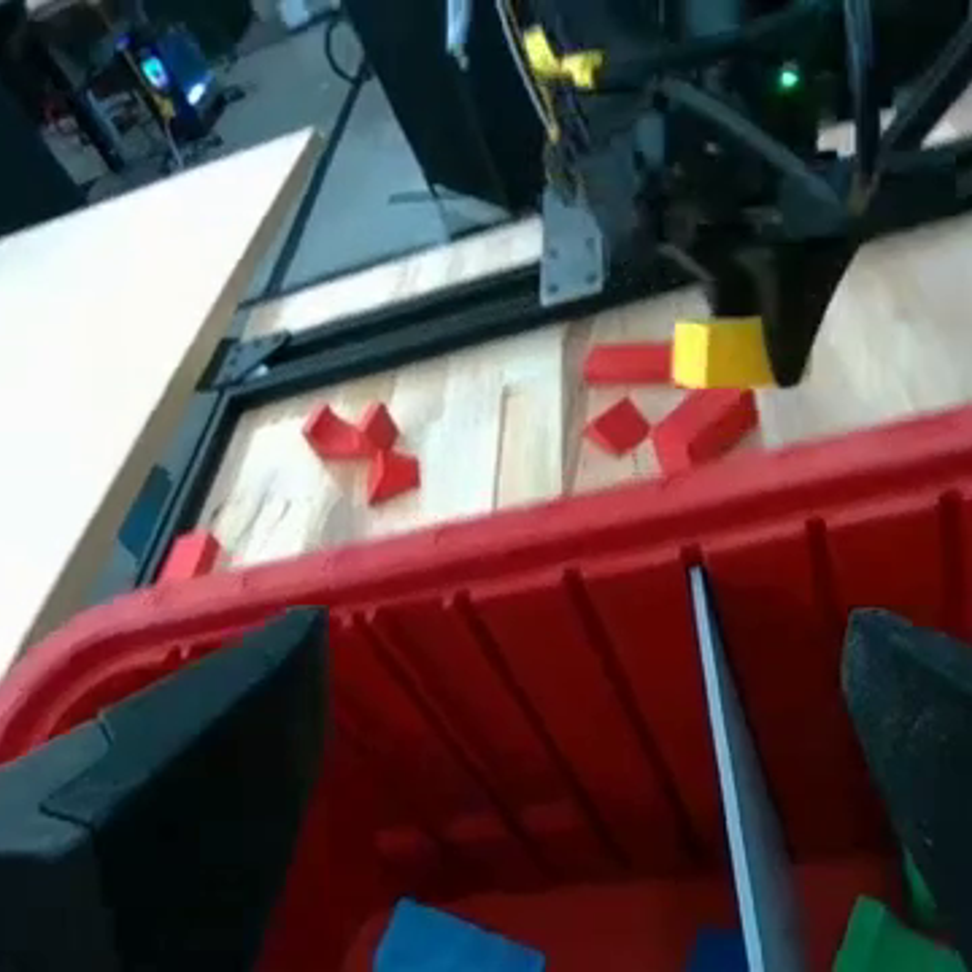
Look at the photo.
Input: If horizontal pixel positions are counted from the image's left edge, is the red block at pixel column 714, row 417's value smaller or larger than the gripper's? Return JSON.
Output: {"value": "larger"}
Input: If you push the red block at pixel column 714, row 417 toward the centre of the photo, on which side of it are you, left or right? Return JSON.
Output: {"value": "right"}
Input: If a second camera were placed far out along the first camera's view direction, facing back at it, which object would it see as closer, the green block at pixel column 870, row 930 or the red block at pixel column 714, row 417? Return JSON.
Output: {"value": "the red block"}
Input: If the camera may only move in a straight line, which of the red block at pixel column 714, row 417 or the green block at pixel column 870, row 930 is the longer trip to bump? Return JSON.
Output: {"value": "the red block"}
